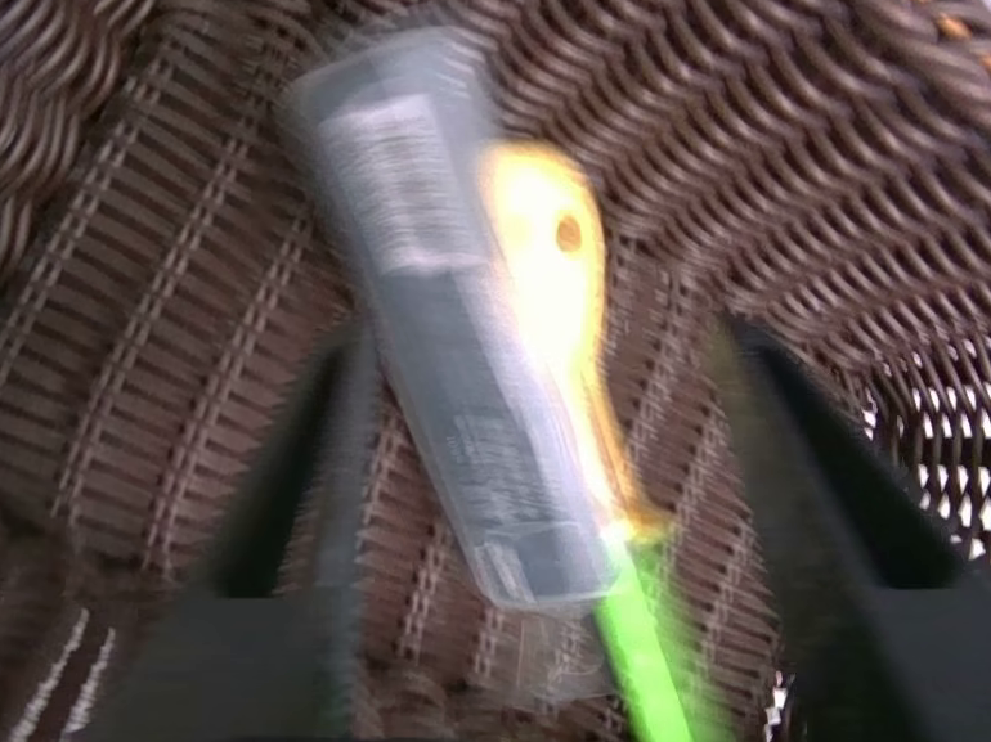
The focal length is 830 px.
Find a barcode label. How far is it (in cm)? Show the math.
Pixel: (422, 239)
Opposite edges: (376, 105), (435, 271)
Size in the image = sqrt((435 - 376)**2 + (271 - 105)**2) = 176 px
True size ~ 3.5 cm
Depth = focal length * true size / size in the image = 830 * 3.5 / 176 = 16.5 cm
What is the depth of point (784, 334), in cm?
25.2
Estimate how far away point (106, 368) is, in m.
0.18
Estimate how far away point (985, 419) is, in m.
0.23
